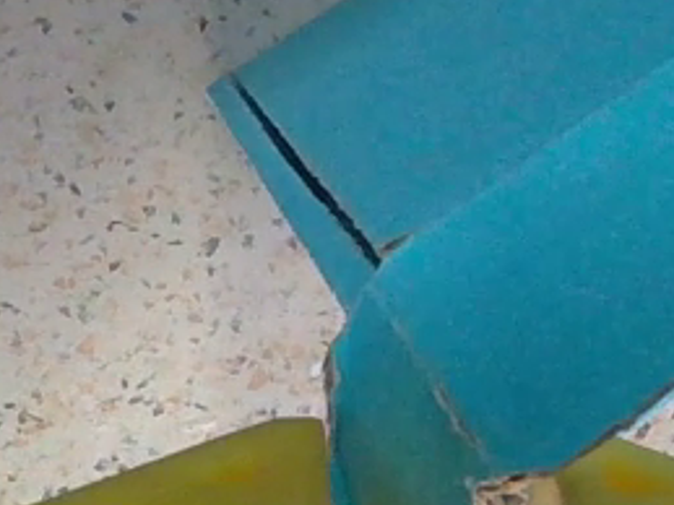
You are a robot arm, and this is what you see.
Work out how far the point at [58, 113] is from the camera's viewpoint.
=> roughly 21.5 cm
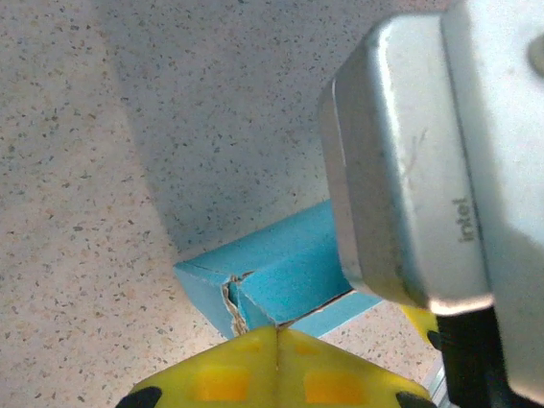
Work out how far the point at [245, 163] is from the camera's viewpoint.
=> roughly 25.5 cm
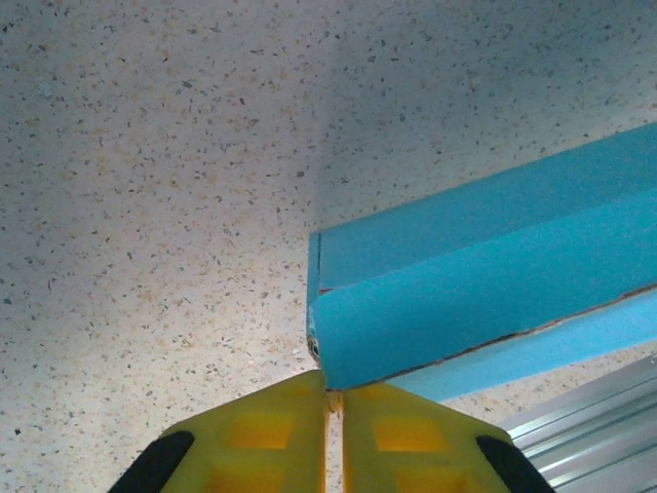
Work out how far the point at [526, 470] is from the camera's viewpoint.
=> roughly 5.4 cm
